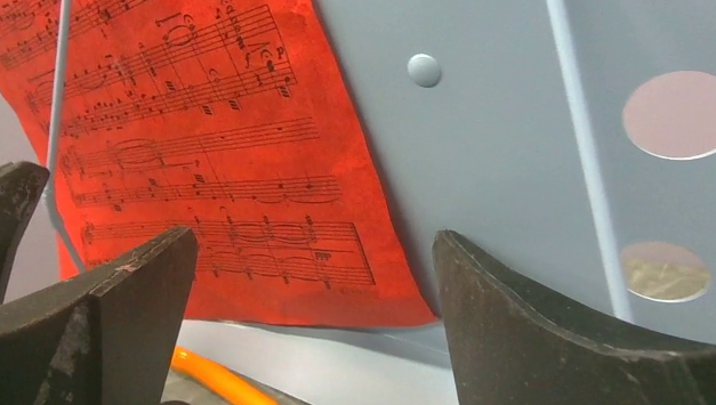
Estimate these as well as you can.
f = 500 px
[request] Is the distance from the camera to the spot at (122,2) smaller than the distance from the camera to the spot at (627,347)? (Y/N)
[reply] N.
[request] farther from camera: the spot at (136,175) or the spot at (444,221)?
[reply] The spot at (136,175).
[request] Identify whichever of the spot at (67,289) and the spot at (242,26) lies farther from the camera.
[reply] The spot at (242,26).
